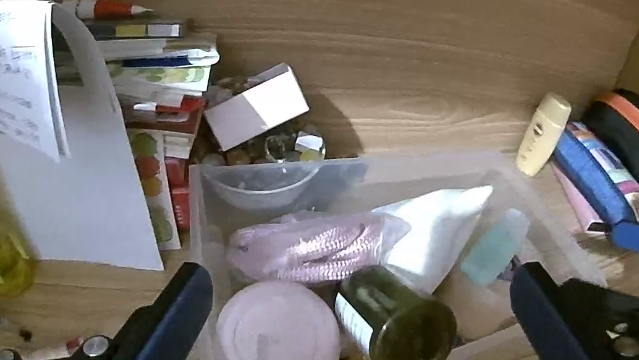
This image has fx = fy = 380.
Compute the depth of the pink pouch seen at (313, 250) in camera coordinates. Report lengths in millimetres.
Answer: 183 millimetres
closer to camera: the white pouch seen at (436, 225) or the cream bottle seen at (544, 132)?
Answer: The white pouch
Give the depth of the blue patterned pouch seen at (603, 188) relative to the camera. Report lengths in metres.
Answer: 0.34 metres
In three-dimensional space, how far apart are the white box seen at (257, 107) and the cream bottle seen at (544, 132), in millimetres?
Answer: 308 millimetres
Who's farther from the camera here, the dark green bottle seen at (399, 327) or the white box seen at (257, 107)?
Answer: The white box
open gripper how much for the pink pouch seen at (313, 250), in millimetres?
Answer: 36 millimetres
